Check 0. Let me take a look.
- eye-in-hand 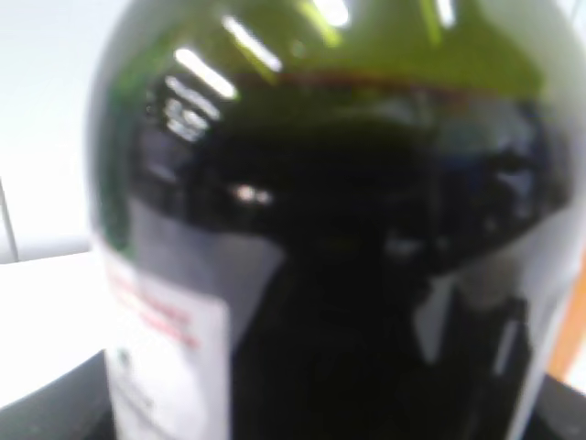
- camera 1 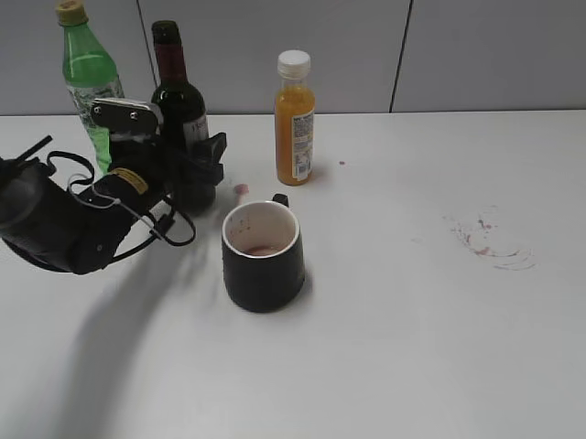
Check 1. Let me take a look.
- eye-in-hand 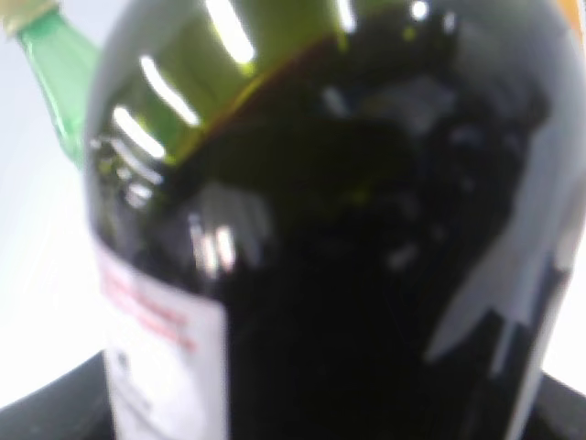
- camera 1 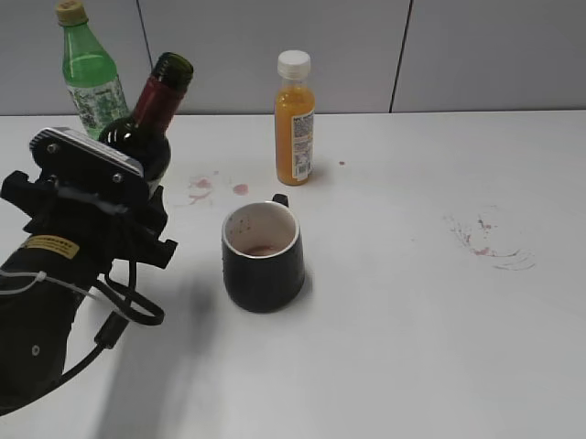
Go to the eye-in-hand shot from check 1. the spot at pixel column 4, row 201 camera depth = 0.433 metres.
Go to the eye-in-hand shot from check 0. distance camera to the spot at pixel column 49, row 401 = 0.070 metres.
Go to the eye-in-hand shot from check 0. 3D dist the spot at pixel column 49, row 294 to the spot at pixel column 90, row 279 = 0.022 metres.
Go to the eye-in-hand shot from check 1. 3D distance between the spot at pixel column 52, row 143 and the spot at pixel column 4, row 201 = 0.073 metres.
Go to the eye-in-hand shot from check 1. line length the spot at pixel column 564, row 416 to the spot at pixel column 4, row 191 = 0.485 metres.
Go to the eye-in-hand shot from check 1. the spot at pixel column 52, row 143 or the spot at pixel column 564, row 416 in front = The spot at pixel column 564, row 416.
